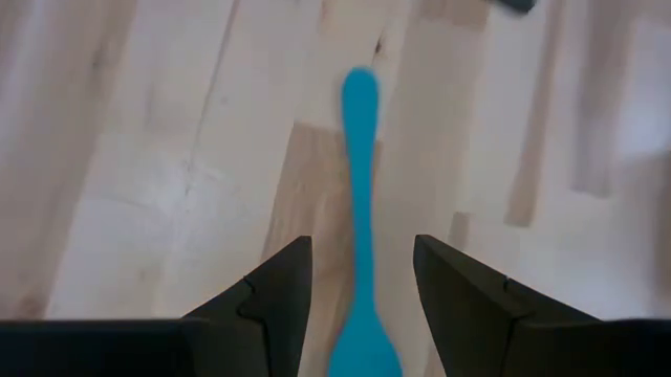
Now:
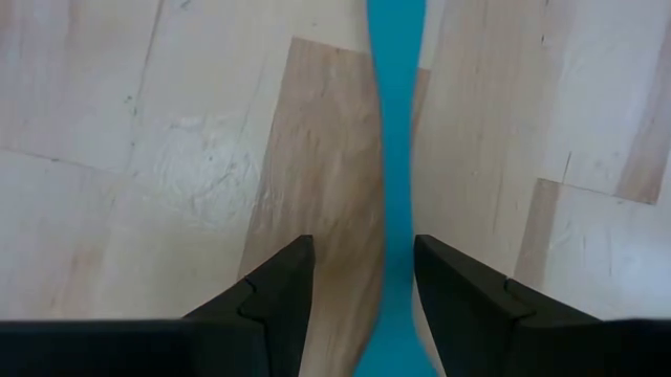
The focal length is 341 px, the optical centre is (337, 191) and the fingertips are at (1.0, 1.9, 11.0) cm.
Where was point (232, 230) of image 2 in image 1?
[251, 250]
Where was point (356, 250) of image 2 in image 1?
[335, 262]
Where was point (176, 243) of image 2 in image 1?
[213, 260]
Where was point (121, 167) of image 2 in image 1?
[176, 206]
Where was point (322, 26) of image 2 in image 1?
[313, 113]
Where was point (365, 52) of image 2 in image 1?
[340, 130]
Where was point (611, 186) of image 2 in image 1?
[502, 216]
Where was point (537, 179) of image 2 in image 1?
[455, 212]
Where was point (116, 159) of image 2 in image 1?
[173, 201]
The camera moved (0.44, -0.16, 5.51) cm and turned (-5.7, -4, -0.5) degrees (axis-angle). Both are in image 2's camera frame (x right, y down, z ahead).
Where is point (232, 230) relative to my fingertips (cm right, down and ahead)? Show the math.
Match in image 1: (251, 250)
Lens distortion: small
Without the rotation = (251, 250) rotated by (5.7, 4, 0.5) degrees = (276, 214)
Disparity in x = 276 - 232 = 44 px
Pixels from centre = 276 - 337 = -61 px
Depth = (focal length * move right - pixels from centre * move ahead) / disparity = (341 * 0.44 - (-61) * 5.51) / 44 = (150.04 - (-336.11)) / 44 = 486.15 / 44 = 11.0 cm
Right of the camera = (x - centre x) * depth / focal length = (232 - 337) * 11.0 / 341 = -3.4 cm
Down from the camera = (y - centre y) * depth / focal length = (230 - 191) * 11.0 / 341 = 1.3 cm
Offset = (right, down, depth) - fingertips = (-3.4, 1.3, 11.0) - (1.0, 1.9, 11.0) = (-4.4, -0.6, 0.0) cm
Is that point where the fingertips would close? maybe
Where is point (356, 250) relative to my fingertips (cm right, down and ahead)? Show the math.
Match in image 1: (335, 262)
Lens distortion: small
Without the rotation = (335, 262) rotated by (5.7, 4, 0.5) degrees = (358, 227)
Disparity in y = 227 - 250 = -23 px
Pixels from centre = 227 - 191 = 36 px
Depth = (focal length * move down - pixels from centre * move ahead) / disparity = (341 * (-0.16) - 36 * 5.51) / (-23) = (-54.56 - 198.36) / (-23) = -252.92 / (-23) = 11.0 cm
Right of the camera = (x - centre x) * depth / focal length = (356 - 337) * 11.0 / 341 = 0.6 cm
Down from the camera = (y - centre y) * depth / focal length = (250 - 191) * 11.0 / 341 = 1.9 cm
Offset = (right, down, depth) - fingertips = (0.6, 1.9, 11.0) - (1.0, 1.9, 11.0) = (-0.4, 0.0, 0.0) cm
Is that point where the fingertips would close? yes
